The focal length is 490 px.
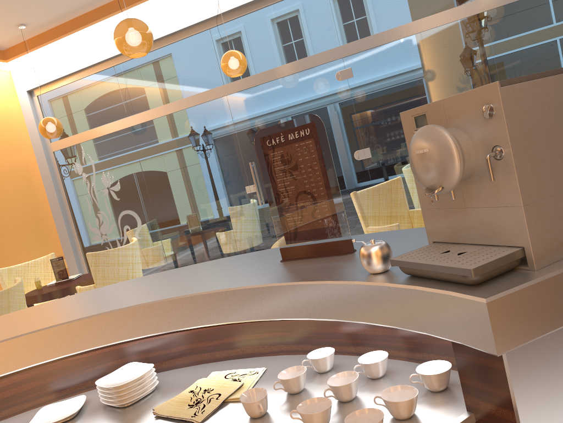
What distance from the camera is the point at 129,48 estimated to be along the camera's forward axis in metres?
3.70

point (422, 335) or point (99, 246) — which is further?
point (99, 246)

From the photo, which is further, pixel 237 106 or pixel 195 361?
pixel 237 106

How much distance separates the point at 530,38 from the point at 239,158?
3.73 meters

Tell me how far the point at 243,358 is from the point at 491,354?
34.3 inches

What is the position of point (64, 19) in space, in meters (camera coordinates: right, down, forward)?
(-2.91, -2.57, 6.54)

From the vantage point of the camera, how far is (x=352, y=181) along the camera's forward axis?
20.3ft

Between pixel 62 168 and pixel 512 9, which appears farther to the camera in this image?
pixel 62 168

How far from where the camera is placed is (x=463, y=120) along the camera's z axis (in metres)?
0.93

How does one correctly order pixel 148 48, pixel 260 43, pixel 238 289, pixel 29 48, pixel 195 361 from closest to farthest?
1. pixel 238 289
2. pixel 195 361
3. pixel 148 48
4. pixel 260 43
5. pixel 29 48

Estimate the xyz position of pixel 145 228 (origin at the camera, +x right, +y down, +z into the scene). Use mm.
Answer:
(-2056, 263, 7395)

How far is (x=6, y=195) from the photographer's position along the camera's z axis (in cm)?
719

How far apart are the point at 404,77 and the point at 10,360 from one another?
5.28 meters

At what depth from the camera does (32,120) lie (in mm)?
7686

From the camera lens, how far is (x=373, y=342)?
1331 mm

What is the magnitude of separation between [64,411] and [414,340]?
1067mm

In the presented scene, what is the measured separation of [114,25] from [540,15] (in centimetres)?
538

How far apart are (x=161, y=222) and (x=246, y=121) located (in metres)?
2.03

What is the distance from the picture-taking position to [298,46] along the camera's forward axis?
6.13 metres

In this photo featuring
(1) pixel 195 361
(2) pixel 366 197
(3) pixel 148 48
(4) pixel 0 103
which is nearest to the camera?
(1) pixel 195 361

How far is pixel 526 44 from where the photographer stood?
17.3ft

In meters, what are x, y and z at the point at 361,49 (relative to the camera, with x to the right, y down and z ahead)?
(0.96, -1.94, 5.86)

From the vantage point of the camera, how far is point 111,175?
745cm
